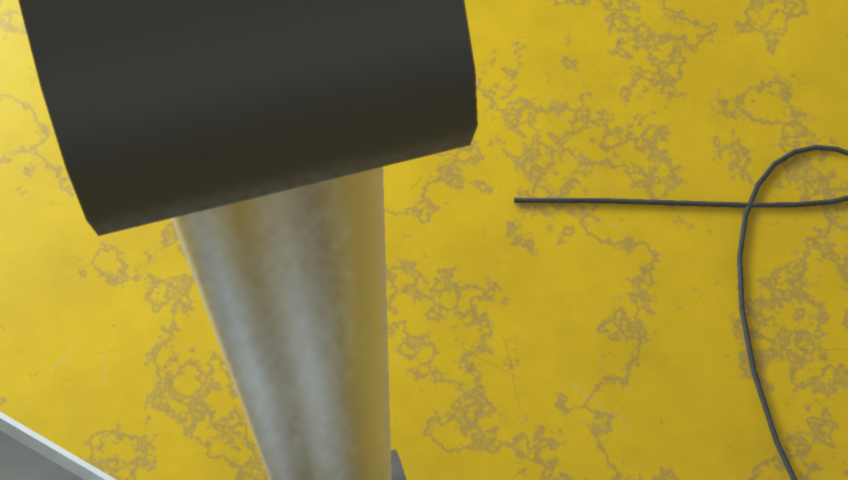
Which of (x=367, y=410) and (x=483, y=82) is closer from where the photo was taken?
(x=367, y=410)

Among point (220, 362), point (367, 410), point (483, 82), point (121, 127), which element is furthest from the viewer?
point (483, 82)

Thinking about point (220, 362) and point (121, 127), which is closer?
point (121, 127)

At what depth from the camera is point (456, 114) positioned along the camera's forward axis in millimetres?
270

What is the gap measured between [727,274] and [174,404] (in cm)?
35.2

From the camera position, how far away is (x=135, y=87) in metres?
0.251

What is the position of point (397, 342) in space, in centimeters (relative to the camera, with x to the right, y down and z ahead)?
(-1.6, 6.3, 95.0)

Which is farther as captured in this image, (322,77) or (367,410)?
(367,410)

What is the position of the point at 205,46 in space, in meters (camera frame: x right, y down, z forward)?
(-0.036, -0.031, 0.251)

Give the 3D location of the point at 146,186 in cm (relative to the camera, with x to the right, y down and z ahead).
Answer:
(-4.7, -0.9, 26.4)

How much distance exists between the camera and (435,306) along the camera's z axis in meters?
0.959

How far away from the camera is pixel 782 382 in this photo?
94.0cm

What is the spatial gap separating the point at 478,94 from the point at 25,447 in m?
0.365

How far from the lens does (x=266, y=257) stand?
0.330m

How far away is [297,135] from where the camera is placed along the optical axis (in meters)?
0.264

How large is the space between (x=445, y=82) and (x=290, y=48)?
0.028 m

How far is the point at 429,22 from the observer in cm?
25.7

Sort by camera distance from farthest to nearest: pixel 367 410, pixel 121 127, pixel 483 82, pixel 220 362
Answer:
pixel 483 82 → pixel 220 362 → pixel 367 410 → pixel 121 127

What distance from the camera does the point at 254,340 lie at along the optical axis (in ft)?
1.279

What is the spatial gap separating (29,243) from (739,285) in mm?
447

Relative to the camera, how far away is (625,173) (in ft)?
3.269

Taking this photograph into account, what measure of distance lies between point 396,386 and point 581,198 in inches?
6.74

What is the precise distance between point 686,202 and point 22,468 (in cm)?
44.1
